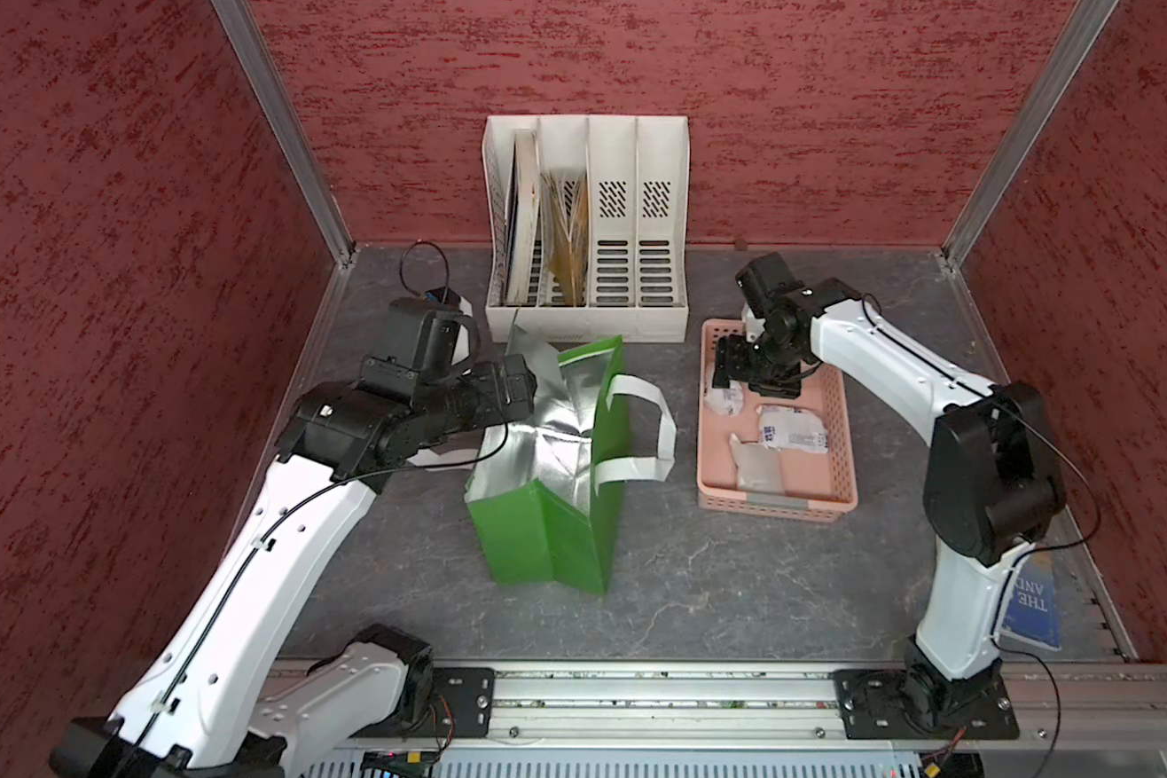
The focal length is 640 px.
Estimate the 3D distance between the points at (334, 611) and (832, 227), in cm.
103.3
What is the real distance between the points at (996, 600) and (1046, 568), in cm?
37.3
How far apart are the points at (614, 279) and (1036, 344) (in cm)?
70.8
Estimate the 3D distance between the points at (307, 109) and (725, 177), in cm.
71.1
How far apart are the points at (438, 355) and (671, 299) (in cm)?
66.1
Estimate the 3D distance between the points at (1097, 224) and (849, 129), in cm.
37.9
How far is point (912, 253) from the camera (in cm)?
123.4
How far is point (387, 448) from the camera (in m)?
0.47
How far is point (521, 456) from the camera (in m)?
0.94
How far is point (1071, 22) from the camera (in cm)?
91.5
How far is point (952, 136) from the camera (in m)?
1.08
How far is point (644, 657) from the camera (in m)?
0.79
